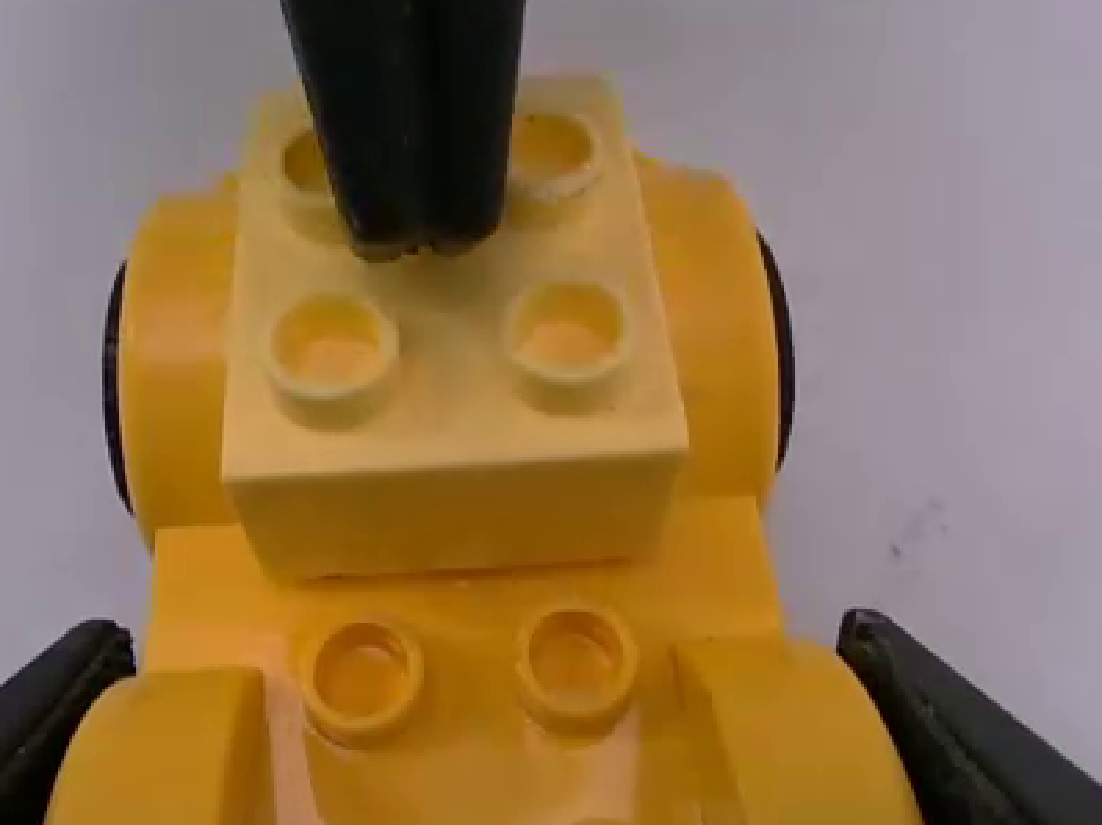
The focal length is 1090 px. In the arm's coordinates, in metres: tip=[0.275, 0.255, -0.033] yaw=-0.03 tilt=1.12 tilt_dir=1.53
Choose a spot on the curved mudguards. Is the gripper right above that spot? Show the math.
Curved mudguards: pixel (150, 823)
Spot straight below the gripper: (479, 679)
Gap right in the image ~ -0.020 m
Gap up in the image ~ -0.018 m
Image right, in the arm's axes = (cos(yaw), sin(yaw)) = (cos(-0.03), sin(-0.03)) = (1.000, -0.030)
Image up, in the arm's axes = (-sin(yaw), cos(yaw)) = (0.030, 1.000)
Move = gap right * image right + gap up * image up = -0.020 * (1.000, -0.030) + (-0.018) * (0.030, 1.000) = (-0.021, -0.017) m
New position = tip + move = (0.275, 0.255) + (-0.021, -0.017) = (0.254, 0.238) m
Distance to move = sqrt((-0.021)**2 + (-0.017)**2) = 0.027 m
Lined up (within 0.02 m)? 0.027 >= 0.02, so no
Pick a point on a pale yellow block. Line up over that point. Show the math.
Pale yellow block: pixel (455, 405)
Spot straight below the gripper: (479, 679)
Gap right in the image ~ -0.002 m
Gap up in the image ~ 0.007 m
Image right, in the arm's axes = (cos(yaw), sin(yaw)) = (cos(-0.03), sin(-0.03)) = (1.000, -0.030)
Image up, in the arm's axes = (-sin(yaw), cos(yaw)) = (0.030, 1.000)
Move = gap right * image right + gap up * image up = -0.002 * (1.000, -0.030) + 0.007 * (0.030, 1.000) = (-0.002, 0.007) m
New position = tip + move = (0.275, 0.255) + (-0.002, 0.007) = (0.273, 0.262) m
Distance to move = sqrt((-0.002)**2 + 0.007**2) = 0.007 m
Lined up before moving (within 0.02 m)? 0.007 < 0.02, so yes
